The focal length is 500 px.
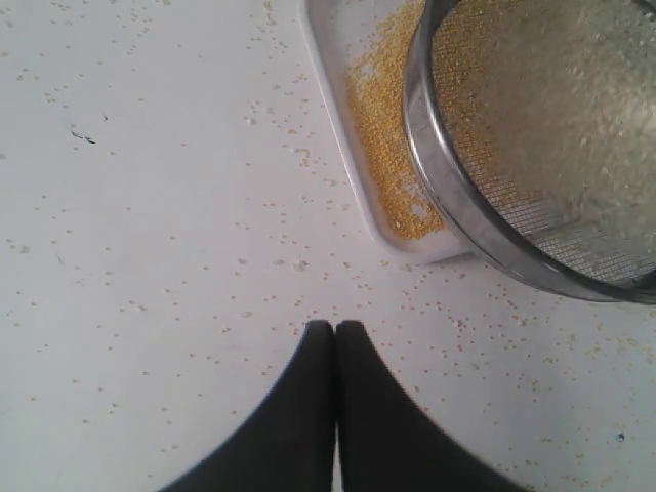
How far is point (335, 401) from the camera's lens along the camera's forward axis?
91 mm

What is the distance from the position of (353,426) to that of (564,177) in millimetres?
274

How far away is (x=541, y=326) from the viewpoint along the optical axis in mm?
312

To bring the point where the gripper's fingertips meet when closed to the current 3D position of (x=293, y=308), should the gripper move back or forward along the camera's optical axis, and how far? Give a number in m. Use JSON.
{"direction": "forward", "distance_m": 0.170}

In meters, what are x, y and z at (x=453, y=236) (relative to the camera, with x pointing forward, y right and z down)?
(0.309, 0.077, 0.008)

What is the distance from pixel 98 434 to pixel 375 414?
0.234 meters

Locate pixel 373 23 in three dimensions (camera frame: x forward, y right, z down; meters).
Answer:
(0.327, 0.030, -0.129)

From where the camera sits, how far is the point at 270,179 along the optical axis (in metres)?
0.301

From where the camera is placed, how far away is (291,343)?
285 mm

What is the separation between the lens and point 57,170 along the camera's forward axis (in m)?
0.282

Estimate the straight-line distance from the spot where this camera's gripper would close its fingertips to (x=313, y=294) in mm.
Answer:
173

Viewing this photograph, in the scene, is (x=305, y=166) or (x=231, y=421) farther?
(x=305, y=166)

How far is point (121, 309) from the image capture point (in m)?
0.273

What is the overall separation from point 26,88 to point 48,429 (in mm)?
185

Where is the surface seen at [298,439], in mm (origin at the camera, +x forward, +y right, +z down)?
(71, -4, 30)

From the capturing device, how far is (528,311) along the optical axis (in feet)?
1.027

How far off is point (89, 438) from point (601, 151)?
326 millimetres

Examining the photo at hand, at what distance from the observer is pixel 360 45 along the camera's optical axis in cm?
32.3

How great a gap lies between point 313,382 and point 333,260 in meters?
0.211

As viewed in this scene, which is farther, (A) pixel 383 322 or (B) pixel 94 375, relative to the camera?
(A) pixel 383 322

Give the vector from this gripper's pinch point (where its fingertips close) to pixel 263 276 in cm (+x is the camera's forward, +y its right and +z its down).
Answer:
(17.0, -3.8, -0.2)

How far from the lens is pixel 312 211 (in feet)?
0.989

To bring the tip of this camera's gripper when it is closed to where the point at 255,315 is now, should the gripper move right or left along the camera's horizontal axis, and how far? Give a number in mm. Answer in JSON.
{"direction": "left", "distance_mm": 42}

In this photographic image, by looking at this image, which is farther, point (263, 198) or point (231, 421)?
point (263, 198)

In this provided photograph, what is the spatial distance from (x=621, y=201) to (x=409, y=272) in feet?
0.427
